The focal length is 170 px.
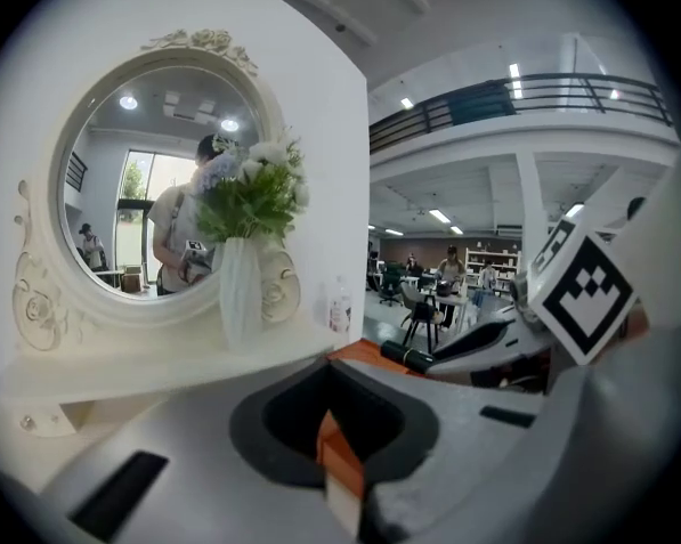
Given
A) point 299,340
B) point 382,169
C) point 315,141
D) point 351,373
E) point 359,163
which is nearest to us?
point 351,373

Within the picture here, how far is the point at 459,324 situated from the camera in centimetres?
263.5

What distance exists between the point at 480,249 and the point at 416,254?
2.158 meters

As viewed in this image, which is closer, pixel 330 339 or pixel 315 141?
pixel 330 339

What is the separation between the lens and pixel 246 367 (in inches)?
9.42

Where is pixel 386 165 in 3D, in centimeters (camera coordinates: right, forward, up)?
(79.9, 265.2, 181.9)

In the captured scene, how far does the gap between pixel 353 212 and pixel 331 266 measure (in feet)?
0.729

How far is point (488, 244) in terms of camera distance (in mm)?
4604

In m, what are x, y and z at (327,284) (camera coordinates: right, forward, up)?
(-0.041, 0.556, -0.041)

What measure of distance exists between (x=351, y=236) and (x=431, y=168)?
8.323 ft

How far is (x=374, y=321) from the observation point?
3.040 m

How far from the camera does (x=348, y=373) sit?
84mm

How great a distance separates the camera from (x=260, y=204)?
245 millimetres

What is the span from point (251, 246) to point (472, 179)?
376.8 cm

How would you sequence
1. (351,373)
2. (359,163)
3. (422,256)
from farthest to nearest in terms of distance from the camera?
(422,256) → (359,163) → (351,373)

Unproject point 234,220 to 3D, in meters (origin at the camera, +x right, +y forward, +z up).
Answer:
(-0.171, 0.245, 0.084)

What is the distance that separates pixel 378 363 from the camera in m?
0.322

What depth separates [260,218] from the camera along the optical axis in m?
0.254

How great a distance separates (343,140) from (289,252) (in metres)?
0.468

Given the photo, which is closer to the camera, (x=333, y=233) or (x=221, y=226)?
(x=221, y=226)

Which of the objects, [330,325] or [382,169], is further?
[382,169]

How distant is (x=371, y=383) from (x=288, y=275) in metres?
0.368

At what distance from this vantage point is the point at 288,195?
26.5 centimetres
